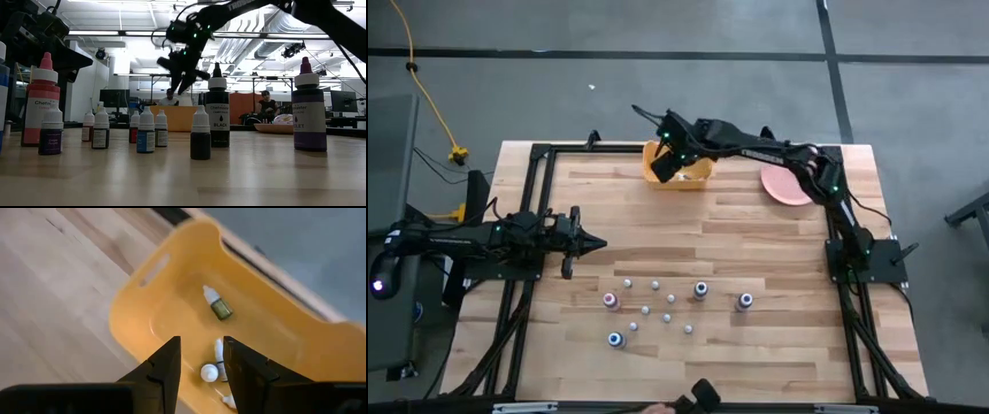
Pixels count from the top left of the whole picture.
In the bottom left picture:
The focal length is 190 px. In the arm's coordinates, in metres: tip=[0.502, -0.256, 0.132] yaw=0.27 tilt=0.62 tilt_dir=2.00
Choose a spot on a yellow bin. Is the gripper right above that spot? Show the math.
Yellow bin: pixel (143, 317)
Going straight down, the gripper lands at: (206, 351)
Gap right in the image ≈ -0.073 m
Gap up in the image ≈ 0.040 m
Image right, in the arm's axes = (cos(yaw), sin(yaw)) = (cos(0.27), sin(0.27)) = (0.964, 0.267)
Image up, in the arm's axes = (-sin(yaw), cos(yaw)) = (-0.267, 0.964)
Move = gap right × image right + gap up × image up = -0.073 × (0.964, 0.267) + 0.040 × (-0.267, 0.964) = (-0.081, 0.019) m
Target = tip + move = (0.502, -0.256) + (-0.081, 0.019) = (0.421, -0.237) m
Length of the move = √((-0.081)² + 0.019²) = 0.083 m
Lined up (within 0.02 m)? 0.083 ≥ 0.02, so no
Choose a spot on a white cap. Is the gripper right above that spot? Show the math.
White cap: pixel (211, 294)
Going straight down, the gripper lands at: (206, 351)
Gap right in the image ≈ 0.009 m
Gap up in the image ≈ 0.070 m
Image right, in the arm's axes = (cos(yaw), sin(yaw)) = (cos(0.27), sin(0.27)) = (0.964, 0.267)
Image up, in the arm's axes = (-sin(yaw), cos(yaw)) = (-0.267, 0.964)
Move = gap right × image right + gap up × image up = 0.009 × (0.964, 0.267) + 0.070 × (-0.267, 0.964) = (-0.010, 0.070) m
Target = tip + move = (0.502, -0.256) + (-0.010, 0.070) = (0.492, -0.186) m
Length of the move = √((-0.010)² + 0.070²) = 0.071 m
Lined up (within 0.02 m)? 0.071 ≥ 0.02, so no
